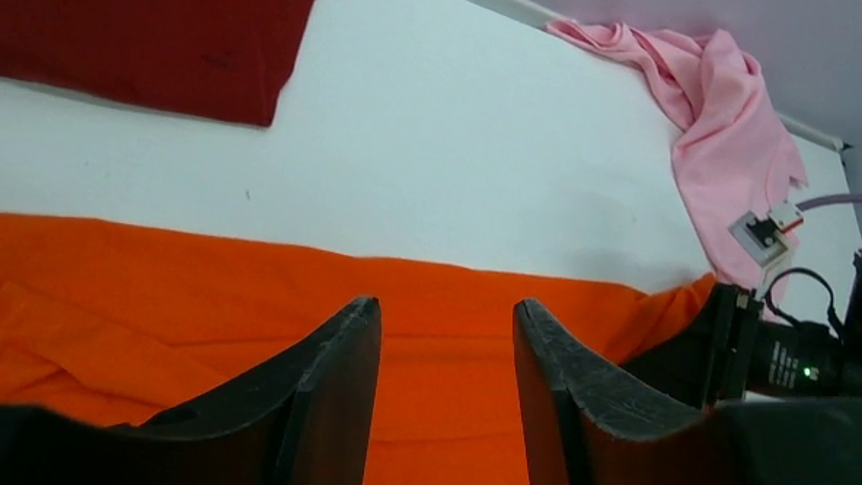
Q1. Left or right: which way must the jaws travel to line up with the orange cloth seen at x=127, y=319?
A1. left

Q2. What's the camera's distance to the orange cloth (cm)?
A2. roughly 32 cm

